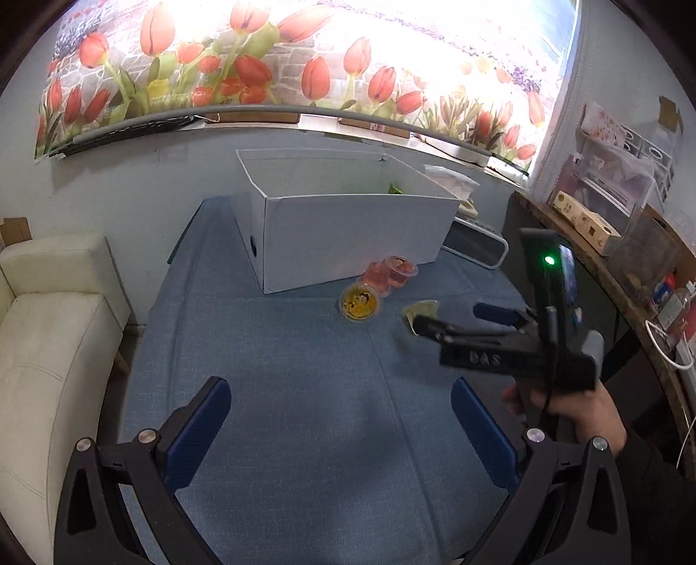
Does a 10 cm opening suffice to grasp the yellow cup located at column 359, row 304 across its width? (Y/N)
Y
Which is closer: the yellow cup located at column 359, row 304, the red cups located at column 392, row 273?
yellow cup
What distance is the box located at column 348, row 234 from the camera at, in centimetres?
30.0
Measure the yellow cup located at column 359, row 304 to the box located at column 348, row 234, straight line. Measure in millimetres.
81
